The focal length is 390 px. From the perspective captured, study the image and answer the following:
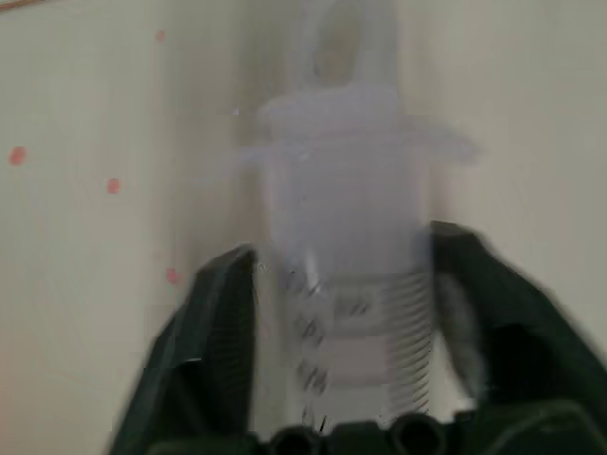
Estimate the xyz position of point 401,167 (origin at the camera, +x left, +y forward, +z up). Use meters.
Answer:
(-0.021, 0.085, 0.013)

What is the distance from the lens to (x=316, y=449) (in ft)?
0.205

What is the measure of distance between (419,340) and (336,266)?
0.078 ft

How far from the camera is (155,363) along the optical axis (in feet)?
0.210

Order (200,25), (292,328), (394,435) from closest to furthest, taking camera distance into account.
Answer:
(394,435) → (292,328) → (200,25)

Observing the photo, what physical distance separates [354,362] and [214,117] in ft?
0.300

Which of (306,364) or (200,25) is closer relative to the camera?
(306,364)

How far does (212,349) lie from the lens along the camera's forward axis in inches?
2.60

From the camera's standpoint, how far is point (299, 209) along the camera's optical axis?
0.289 feet

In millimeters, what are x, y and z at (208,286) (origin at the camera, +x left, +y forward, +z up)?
(18, 76, -11)

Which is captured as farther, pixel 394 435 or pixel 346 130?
pixel 346 130

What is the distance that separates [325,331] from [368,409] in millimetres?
19

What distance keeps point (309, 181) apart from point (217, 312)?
35 mm

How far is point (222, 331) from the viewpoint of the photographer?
71 millimetres

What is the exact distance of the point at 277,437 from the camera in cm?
6.3

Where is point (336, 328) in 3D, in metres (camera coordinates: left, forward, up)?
(-0.007, 0.082, -0.021)

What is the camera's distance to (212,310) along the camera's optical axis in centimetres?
7.0

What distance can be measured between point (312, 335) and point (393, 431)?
0.089 feet

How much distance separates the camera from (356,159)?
85 mm

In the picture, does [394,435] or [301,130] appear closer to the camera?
[394,435]

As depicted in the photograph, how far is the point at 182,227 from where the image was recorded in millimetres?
129

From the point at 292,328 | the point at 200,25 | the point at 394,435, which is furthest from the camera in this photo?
the point at 200,25
